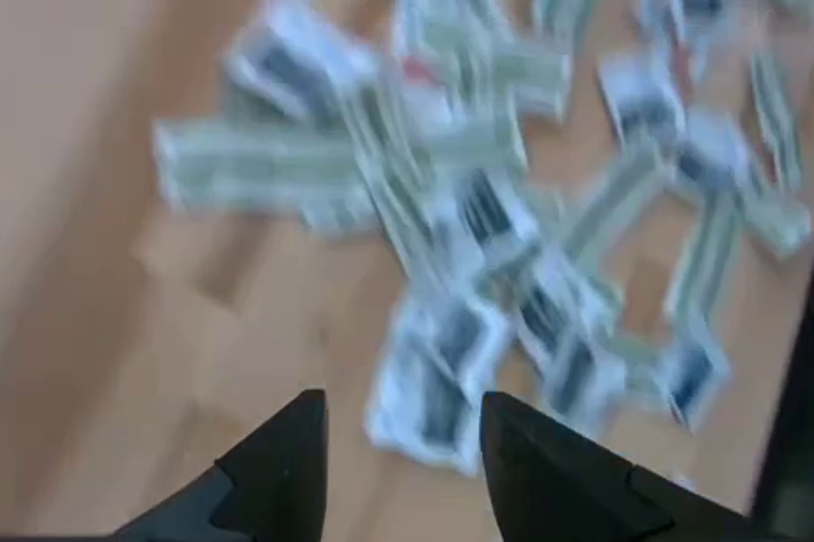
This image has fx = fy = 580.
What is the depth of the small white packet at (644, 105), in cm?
32.6
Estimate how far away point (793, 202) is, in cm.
36.1
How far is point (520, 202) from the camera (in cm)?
27.9
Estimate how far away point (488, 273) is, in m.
0.276
